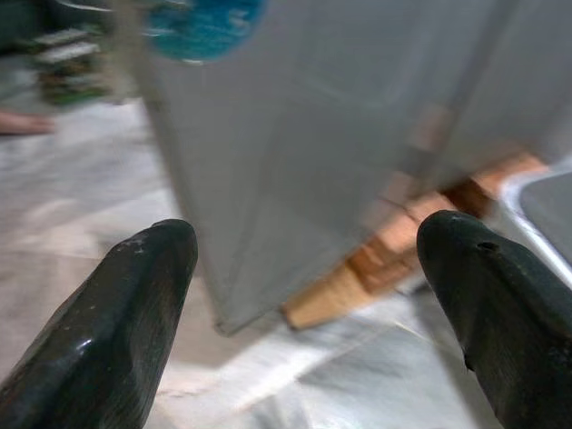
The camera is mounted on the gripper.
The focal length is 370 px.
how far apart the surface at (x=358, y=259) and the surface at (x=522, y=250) About 0.829 m
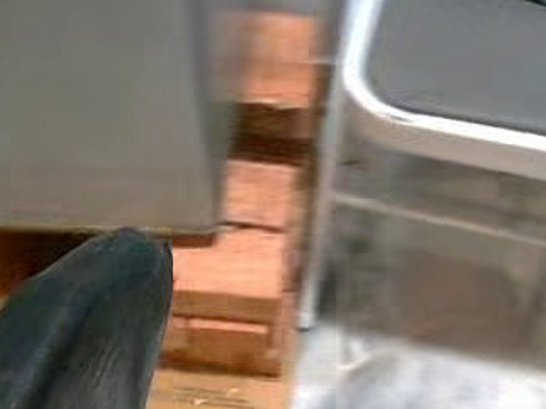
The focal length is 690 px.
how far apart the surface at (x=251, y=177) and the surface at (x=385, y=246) About 0.262 m
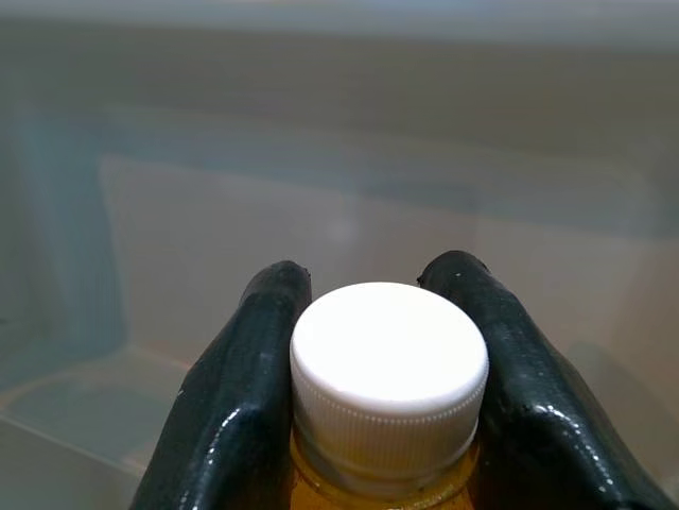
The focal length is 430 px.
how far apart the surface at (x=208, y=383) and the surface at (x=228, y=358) About 0.004 m
